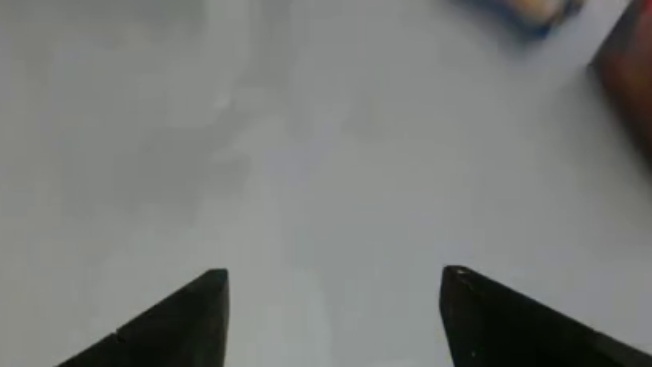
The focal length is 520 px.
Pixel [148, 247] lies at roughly 34.4 centimetres from the camera.
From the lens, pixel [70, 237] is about 33.6 centimetres away.
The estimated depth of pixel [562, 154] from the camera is 47.0 centimetres.
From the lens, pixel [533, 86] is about 50.9 centimetres away.
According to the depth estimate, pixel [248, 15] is 48.2 centimetres from the camera.
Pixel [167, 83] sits 42.0 centimetres from the camera.
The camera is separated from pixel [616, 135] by 49.6 centimetres.
